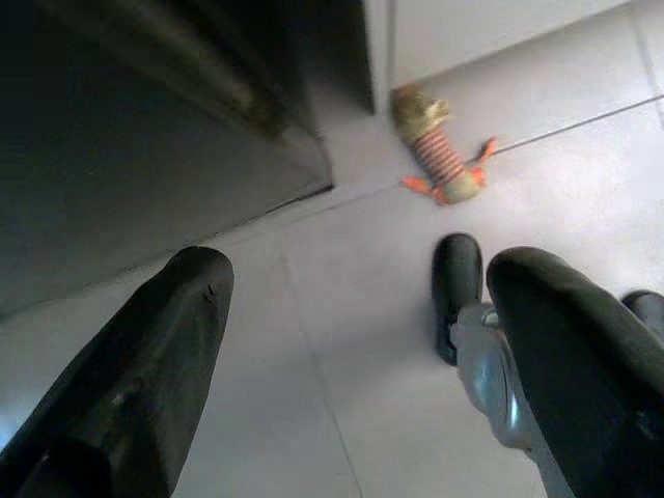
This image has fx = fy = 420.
Input: Say which is more distant from the camera: pixel column 183, row 276 or pixel column 275, row 358. Tell me briefly.
Output: Probably pixel column 275, row 358.
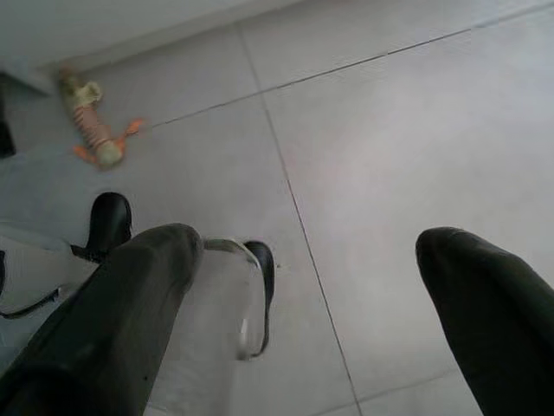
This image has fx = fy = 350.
Input: Say which is more distant from the camera: pixel column 103, row 282 or pixel column 389, row 64. Tell me briefly.
Output: Probably pixel column 389, row 64.
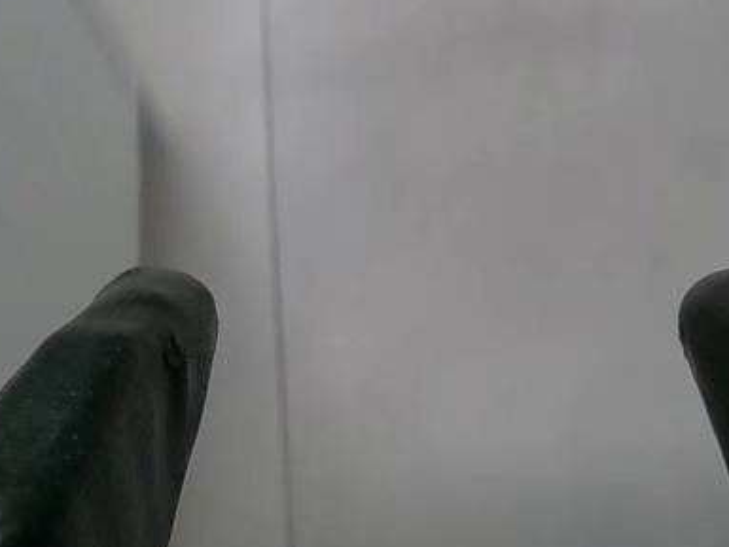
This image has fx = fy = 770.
Input: Say which is more distant from the camera: pixel column 197, row 95 or pixel column 194, row 388. Tell me briefly.
Output: Probably pixel column 197, row 95.
